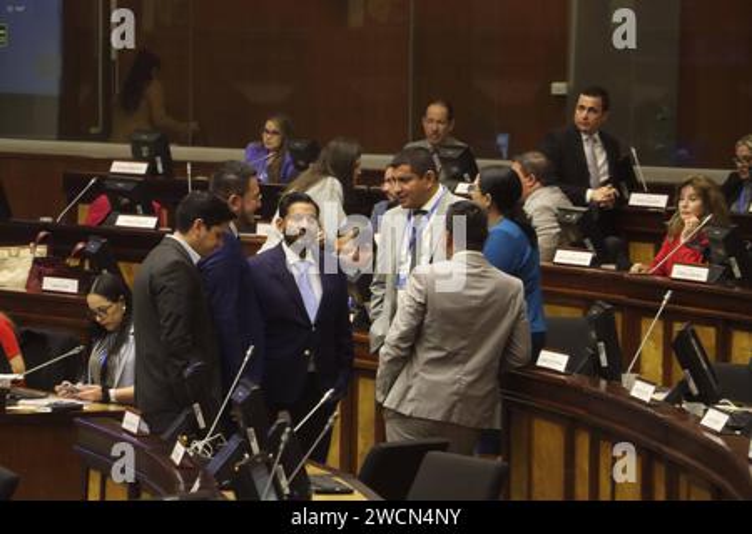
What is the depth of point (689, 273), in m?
15.754
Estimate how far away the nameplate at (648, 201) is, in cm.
1873.4
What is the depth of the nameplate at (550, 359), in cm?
1251.6
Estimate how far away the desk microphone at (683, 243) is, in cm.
1645.3
